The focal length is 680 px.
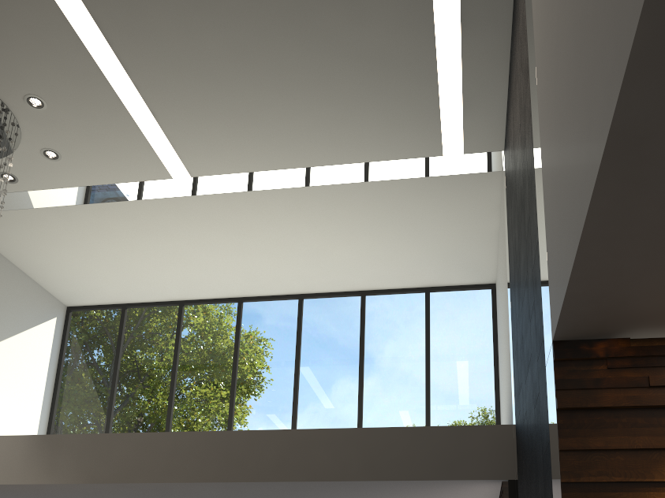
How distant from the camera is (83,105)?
669 centimetres

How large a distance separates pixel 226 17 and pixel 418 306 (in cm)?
454

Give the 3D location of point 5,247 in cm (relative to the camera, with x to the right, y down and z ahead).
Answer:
(-402, 2, 886)

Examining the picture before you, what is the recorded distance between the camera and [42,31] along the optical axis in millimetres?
6022

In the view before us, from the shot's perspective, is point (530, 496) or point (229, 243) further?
point (229, 243)

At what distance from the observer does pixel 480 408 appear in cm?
823

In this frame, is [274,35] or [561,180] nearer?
[561,180]

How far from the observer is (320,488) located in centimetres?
609

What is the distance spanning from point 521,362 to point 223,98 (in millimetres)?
3519

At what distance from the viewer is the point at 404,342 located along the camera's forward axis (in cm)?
889

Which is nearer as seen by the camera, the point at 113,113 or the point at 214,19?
the point at 214,19

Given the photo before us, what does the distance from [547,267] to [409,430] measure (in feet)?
10.1

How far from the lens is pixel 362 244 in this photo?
27.6 ft

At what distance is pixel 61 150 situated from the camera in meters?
7.23

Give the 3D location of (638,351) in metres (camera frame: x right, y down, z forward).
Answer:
(1.35, 0.43, 2.93)

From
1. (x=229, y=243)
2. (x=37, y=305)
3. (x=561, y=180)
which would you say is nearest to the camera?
(x=561, y=180)

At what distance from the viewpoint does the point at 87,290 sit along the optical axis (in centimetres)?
973

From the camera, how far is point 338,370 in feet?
29.1

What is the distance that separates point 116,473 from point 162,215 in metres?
3.06

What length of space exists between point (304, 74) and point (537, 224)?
10.1ft

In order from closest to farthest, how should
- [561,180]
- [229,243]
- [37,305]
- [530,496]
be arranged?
[561,180] < [530,496] < [229,243] < [37,305]

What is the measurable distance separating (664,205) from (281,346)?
24.3 ft

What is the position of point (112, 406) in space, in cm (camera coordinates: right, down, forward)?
(-302, 211, 922)
